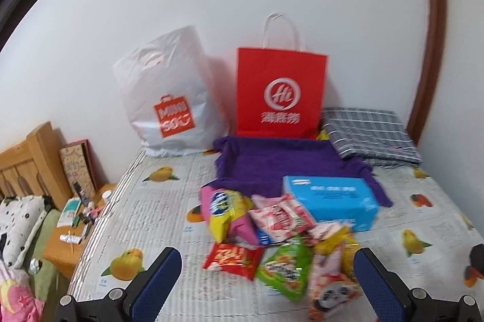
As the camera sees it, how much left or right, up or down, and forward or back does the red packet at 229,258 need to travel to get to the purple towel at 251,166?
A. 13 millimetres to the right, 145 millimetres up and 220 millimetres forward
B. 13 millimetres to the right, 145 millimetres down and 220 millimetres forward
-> A
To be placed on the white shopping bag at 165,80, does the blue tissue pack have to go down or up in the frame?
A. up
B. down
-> A
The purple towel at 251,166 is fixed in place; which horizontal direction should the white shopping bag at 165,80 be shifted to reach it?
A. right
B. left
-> A
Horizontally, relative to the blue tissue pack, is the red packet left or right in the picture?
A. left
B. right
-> A
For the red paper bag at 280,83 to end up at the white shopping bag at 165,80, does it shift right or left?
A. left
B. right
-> A
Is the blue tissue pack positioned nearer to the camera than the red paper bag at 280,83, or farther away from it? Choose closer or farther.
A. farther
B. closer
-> B
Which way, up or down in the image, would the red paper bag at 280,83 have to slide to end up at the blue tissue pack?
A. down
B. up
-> A
